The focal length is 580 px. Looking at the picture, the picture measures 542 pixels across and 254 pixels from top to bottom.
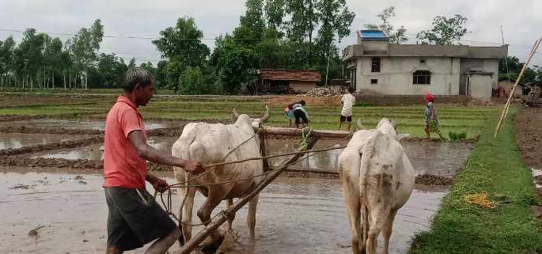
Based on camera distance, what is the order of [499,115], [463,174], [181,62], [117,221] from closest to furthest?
[117,221] → [463,174] → [499,115] → [181,62]

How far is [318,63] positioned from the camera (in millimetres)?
65779

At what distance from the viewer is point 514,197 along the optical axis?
1019 centimetres

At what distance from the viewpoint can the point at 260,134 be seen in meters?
8.49

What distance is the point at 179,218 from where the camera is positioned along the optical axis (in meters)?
6.07

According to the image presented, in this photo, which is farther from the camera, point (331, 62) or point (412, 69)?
point (331, 62)

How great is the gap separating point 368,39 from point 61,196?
145 feet

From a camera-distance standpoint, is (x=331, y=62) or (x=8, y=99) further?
(x=331, y=62)

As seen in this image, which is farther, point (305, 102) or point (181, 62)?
point (181, 62)

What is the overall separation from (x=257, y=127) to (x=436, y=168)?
7794mm

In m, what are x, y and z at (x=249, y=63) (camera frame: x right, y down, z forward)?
(-2.14, -6.23, 56.68)

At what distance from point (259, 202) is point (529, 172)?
22.1 feet

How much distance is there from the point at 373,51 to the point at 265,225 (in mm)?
43356

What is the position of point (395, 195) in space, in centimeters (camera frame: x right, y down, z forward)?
(140, 77, 666)

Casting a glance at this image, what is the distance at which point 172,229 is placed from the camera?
5207mm

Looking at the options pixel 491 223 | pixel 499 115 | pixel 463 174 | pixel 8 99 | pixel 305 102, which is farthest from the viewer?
pixel 8 99

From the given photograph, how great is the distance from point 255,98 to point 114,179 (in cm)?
4168

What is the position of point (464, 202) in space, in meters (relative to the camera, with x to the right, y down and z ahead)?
(3.17, 1.23, 9.71)

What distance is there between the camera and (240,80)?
186 ft

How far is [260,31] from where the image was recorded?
2750 inches

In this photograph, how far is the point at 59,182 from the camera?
12.1 meters

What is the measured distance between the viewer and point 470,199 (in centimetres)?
987

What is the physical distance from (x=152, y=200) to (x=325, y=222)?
4.34 metres
